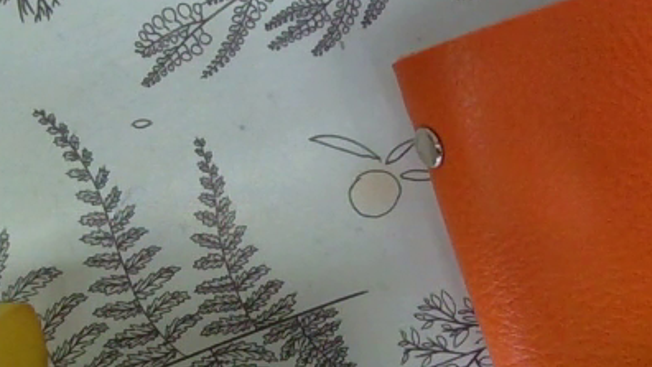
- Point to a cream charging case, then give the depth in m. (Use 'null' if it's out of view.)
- null
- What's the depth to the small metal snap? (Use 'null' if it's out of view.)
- 0.097 metres
